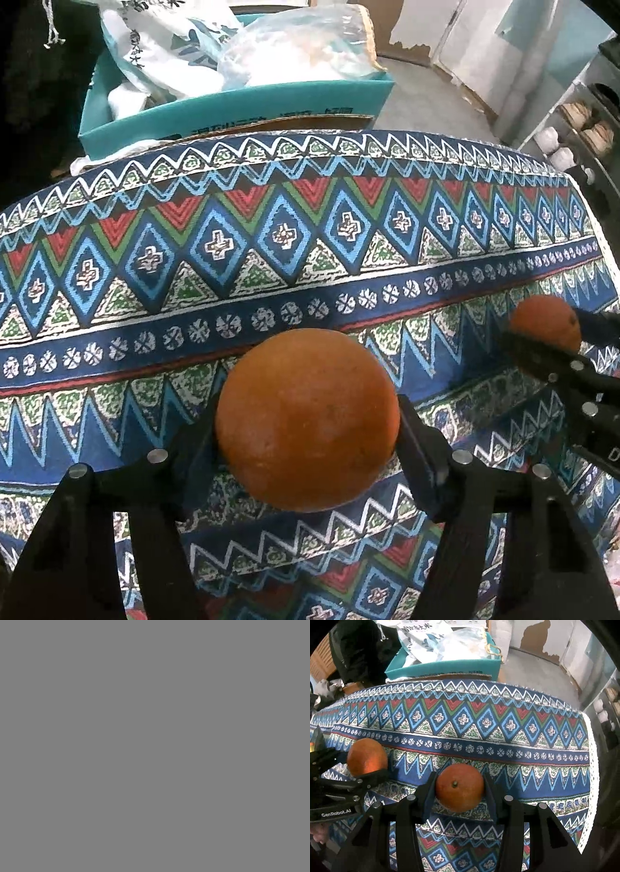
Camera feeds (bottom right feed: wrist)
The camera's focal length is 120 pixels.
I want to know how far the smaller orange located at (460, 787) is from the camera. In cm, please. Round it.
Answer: approx. 9cm
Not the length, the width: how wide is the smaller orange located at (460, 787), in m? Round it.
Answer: approx. 0.04m
